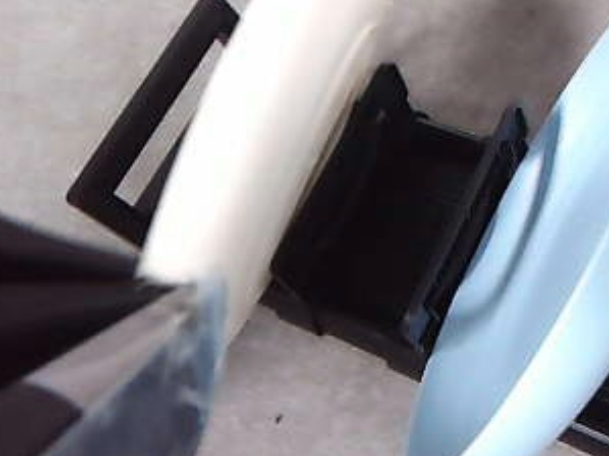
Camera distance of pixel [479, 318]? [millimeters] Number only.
388
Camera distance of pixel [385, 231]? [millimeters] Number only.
440
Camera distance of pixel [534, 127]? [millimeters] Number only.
439
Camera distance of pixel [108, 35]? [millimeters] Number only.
562
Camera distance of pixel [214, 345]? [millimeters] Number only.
128
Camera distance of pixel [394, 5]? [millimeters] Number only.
498
